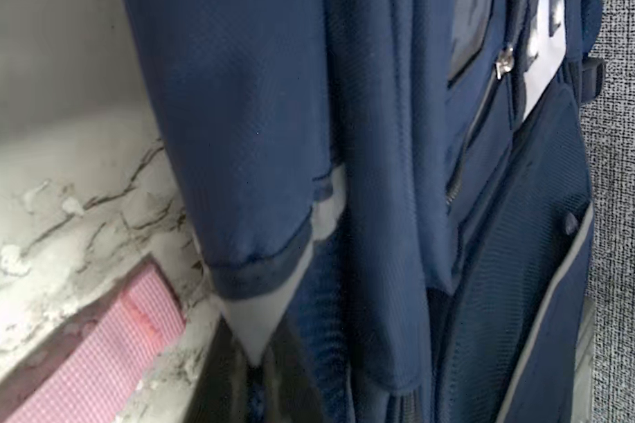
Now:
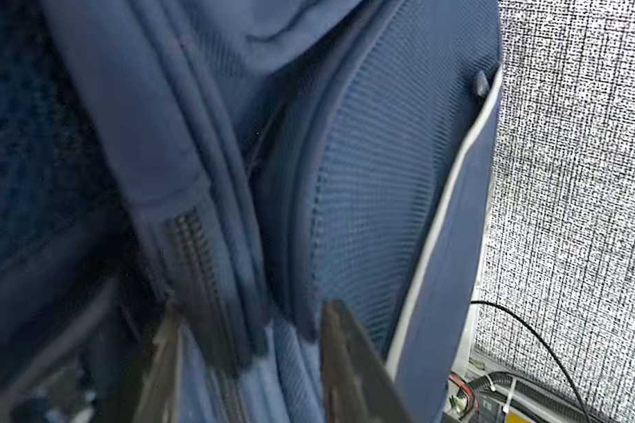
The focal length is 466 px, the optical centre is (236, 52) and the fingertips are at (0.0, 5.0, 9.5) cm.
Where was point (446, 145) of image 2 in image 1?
[535, 281]
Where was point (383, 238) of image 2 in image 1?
[485, 364]
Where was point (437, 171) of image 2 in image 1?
[527, 302]
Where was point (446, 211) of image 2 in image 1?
[537, 335]
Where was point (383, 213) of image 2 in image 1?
[484, 343]
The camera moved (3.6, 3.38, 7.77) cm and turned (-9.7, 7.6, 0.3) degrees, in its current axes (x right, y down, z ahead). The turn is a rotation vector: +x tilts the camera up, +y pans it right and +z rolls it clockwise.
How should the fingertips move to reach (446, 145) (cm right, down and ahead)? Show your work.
In image 1: (535, 281)
Lens distortion: small, but non-square pixels can throw off triangulation
Depth: about 17.9 cm
Right of the camera: about 8.1 cm
Down from the camera: about 3.4 cm
Offset = (right, down, depth) - fingertips = (8.1, 3.4, 17.9) - (0.0, 5.0, 9.5) = (8.1, -1.6, 8.4) cm
If I closed now, would that point be between the fingertips? no
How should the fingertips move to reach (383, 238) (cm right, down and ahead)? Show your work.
In image 1: (485, 364)
Lens distortion: small, but non-square pixels can throw off triangulation
Depth: about 13.6 cm
Right of the camera: about 4.3 cm
Down from the camera: about 5.1 cm
Offset = (right, down, depth) - fingertips = (4.3, 5.1, 13.6) - (0.0, 5.0, 9.5) = (4.3, 0.1, 4.1) cm
If I closed now, would that point be between the fingertips? no
